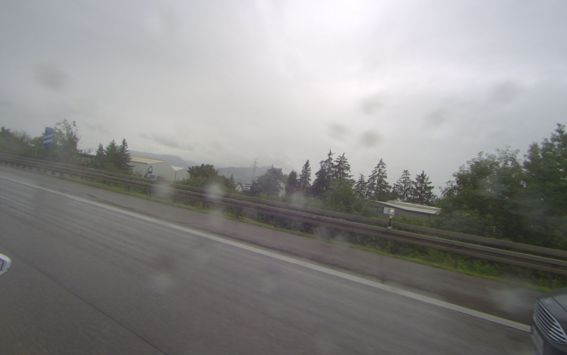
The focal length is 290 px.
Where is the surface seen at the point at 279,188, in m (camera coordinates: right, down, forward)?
(-1.13, 0.52, 65.11)

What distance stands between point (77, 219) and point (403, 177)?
7945 centimetres

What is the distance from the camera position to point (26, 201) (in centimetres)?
2385

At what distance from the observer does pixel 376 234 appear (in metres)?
8.93

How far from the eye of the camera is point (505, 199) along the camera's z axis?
12.4m

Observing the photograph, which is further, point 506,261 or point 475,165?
point 475,165

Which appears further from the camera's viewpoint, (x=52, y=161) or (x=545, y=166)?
(x=52, y=161)

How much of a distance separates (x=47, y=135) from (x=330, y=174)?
5376 centimetres

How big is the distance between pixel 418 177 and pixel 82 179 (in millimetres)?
74547

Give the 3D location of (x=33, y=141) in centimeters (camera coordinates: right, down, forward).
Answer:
(-2073, -346, 2407)

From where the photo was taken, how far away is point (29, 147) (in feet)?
78.4

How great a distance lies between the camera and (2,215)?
6.56 metres

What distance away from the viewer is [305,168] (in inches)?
2672

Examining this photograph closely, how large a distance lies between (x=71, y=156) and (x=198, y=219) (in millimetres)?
22599

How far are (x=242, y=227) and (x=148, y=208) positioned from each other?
405cm

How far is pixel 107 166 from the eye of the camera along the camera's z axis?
25305 millimetres

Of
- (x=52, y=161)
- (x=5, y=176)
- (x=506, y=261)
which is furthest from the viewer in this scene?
(x=52, y=161)

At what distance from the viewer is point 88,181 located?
60.2 ft

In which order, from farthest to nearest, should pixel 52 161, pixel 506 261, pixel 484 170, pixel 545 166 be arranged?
pixel 52 161 → pixel 484 170 → pixel 545 166 → pixel 506 261

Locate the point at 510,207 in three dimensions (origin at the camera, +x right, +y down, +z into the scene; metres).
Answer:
(9.21, 0.86, 11.90)

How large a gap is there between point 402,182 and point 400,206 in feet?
98.5

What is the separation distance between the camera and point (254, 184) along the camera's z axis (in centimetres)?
6175
